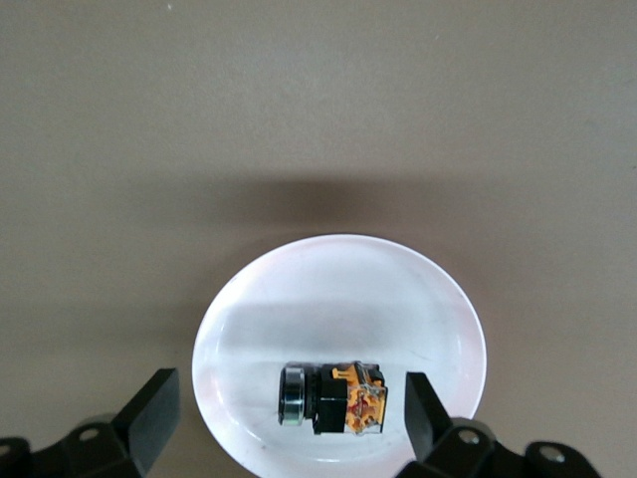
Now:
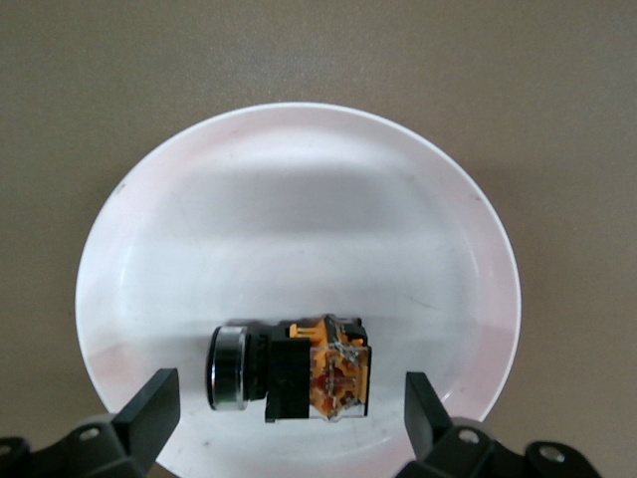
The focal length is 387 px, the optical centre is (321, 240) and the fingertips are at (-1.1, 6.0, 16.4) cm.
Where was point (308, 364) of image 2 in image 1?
[345, 397]
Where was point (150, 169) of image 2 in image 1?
[250, 268]
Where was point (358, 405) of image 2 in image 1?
[376, 425]
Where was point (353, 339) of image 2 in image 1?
[375, 380]
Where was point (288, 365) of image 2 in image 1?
[333, 397]
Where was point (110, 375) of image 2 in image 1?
[207, 396]
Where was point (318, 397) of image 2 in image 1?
[351, 419]
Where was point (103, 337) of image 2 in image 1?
[205, 370]
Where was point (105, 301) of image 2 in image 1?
[209, 346]
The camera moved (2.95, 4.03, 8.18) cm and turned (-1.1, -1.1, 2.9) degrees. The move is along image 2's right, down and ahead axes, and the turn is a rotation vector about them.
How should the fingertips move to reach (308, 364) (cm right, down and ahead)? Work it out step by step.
Same point in image 1: (345, 397)
Lens distortion: small
Corrected for the turn = (345, 397) rotated by (1.1, 1.1, -2.9) degrees = (360, 387)
Parallax in x = 360 - 308 = 52 px
Pixels from centre = 360 - 321 = 39 px
Depth = (focal length * move right - pixels from centre * move ahead) / parallax = (387 * 2.95 - 39 * 8.18) / 52 = (1141.65 - 319.02) / 52 = 822.63 / 52 = 15.8 cm
Right of the camera = (x - centre x) * depth / focal length = (308 - 321) * 15.8 / 387 = -0.5 cm
Down from the camera = (y - centre y) * depth / focal length = (364 - 240) * 15.8 / 387 = 5.1 cm
From the fingertips = (right, down, depth) - fingertips = (-0.5, 5.1, 15.8) - (-1.1, 6.0, 16.4) = (0.6, -0.9, -0.6) cm
Would the fingertips close on that exact spot? yes
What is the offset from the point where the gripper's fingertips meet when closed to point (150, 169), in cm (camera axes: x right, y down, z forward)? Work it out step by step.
Same point in image 1: (250, 268)
Lens distortion: small
Corrected for the turn = (250, 268) rotated by (1.1, 1.1, -2.9) degrees = (259, 264)
Parallax in x = 259 - 150 = 109 px
Pixels from centre = 259 - 321 = -62 px
Depth = (focal length * move right - pixels from centre * move ahead) / parallax = (387 * 2.95 - (-62) * 8.18) / 109 = (1141.65 - (-507.16)) / 109 = 1648.81 / 109 = 15.1 cm
Right of the camera = (x - centre x) * depth / focal length = (150 - 321) * 15.1 / 387 = -6.7 cm
Down from the camera = (y - centre y) * depth / focal length = (169 - 240) * 15.1 / 387 = -2.8 cm
From the fingertips = (right, down, depth) - fingertips = (-6.7, -2.8, 15.1) - (-1.1, 6.0, 16.4) = (-5.6, -8.8, -1.3) cm
Would the fingertips close on that exact spot? no
